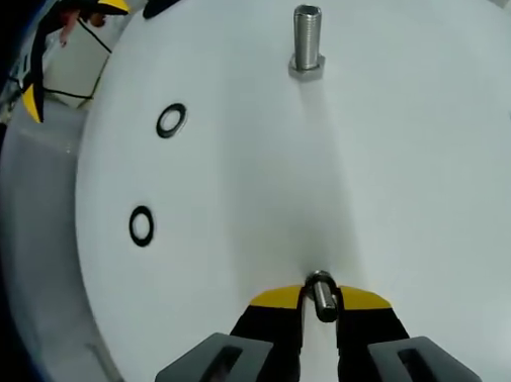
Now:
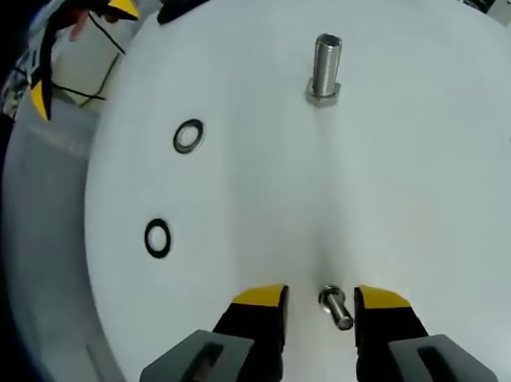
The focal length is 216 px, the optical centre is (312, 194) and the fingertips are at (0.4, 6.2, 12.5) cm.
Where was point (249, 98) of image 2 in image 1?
[232, 78]
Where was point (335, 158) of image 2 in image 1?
[322, 132]
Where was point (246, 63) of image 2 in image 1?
[229, 44]
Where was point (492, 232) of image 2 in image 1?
[496, 210]
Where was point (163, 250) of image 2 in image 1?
[146, 237]
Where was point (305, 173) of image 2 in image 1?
[289, 149]
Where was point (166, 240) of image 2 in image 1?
[149, 227]
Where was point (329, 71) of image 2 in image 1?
[310, 42]
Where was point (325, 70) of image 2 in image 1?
[306, 41]
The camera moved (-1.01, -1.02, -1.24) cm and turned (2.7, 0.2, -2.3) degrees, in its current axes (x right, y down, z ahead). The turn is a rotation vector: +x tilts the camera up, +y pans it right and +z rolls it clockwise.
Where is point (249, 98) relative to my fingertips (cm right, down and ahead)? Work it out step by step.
Same point in image 1: (232, 78)
Lens distortion: too large to triangulate
Depth by eye ≈ 18.1 cm
Right of the camera ≈ -5.9 cm
Down from the camera ≈ -9.0 cm
Offset = (right, down, depth) − fingertips = (-5.9, -9.0, 18.1) − (0.4, 6.2, 12.5) = (-6.3, -15.2, 5.6) cm
Between the fingers? no
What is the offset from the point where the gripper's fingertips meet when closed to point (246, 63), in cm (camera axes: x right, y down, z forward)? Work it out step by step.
Same point in image 1: (229, 44)
Lens distortion: too large to triangulate
Depth by eye ≈ 19.1 cm
Right of the camera ≈ -7.1 cm
Down from the camera ≈ -14.1 cm
Offset = (right, down, depth) − fingertips = (-7.1, -14.1, 19.1) − (0.4, 6.2, 12.5) = (-7.5, -20.3, 6.6) cm
Between the fingers? no
